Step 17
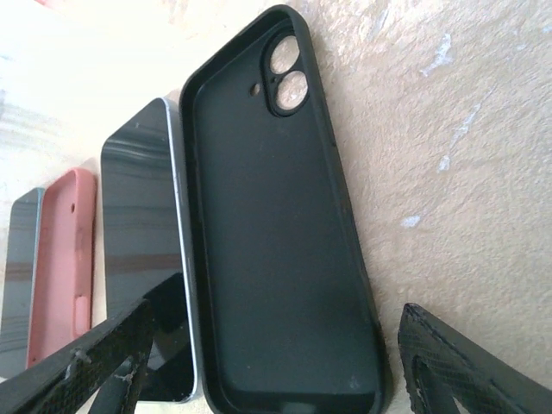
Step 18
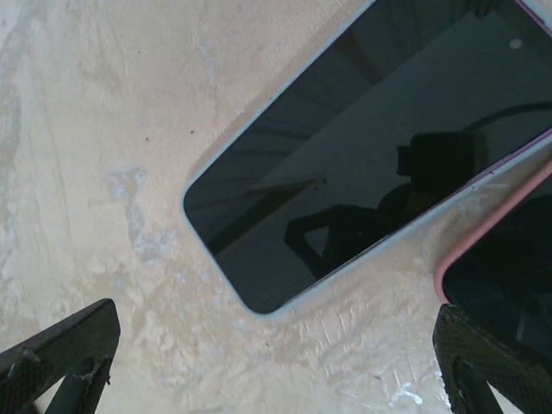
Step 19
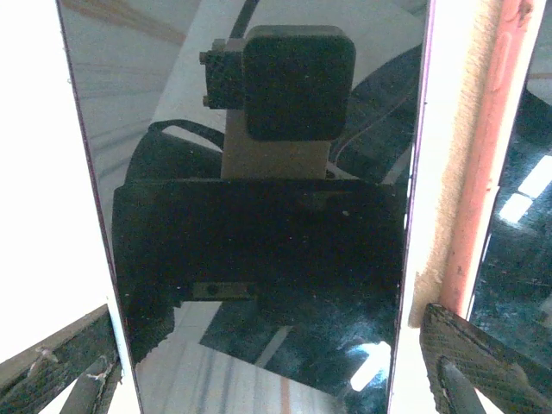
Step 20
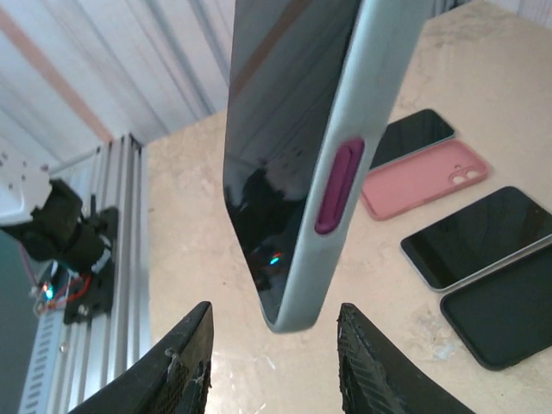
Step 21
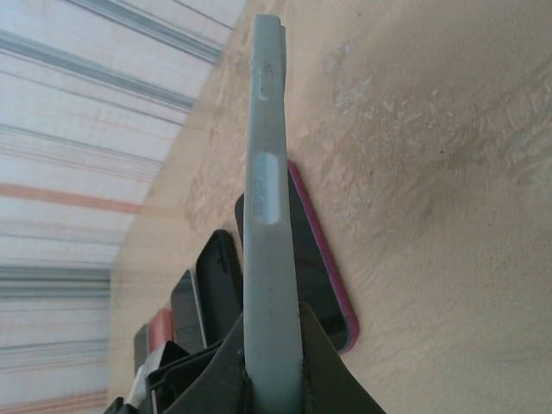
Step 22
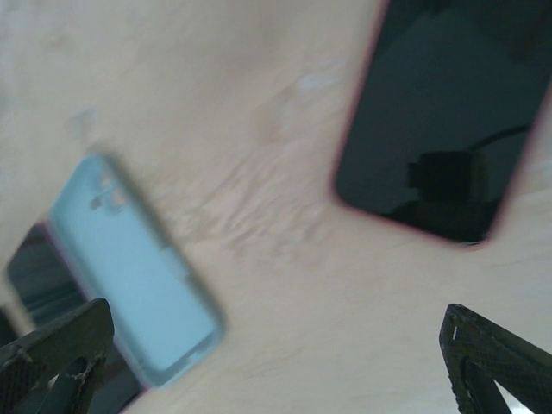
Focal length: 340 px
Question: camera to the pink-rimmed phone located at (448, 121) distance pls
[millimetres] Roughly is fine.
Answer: 137

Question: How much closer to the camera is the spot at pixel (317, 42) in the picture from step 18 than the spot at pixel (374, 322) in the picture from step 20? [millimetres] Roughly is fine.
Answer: 207

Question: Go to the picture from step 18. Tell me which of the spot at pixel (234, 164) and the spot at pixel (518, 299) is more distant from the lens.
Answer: spot at pixel (234, 164)

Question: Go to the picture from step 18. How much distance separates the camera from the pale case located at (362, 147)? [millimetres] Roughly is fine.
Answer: 127

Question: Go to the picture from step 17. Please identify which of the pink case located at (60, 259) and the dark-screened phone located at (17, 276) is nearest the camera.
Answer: pink case

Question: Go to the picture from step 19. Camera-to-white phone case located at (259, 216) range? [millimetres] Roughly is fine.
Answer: 80

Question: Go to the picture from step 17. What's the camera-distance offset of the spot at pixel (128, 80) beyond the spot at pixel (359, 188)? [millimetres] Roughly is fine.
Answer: 114

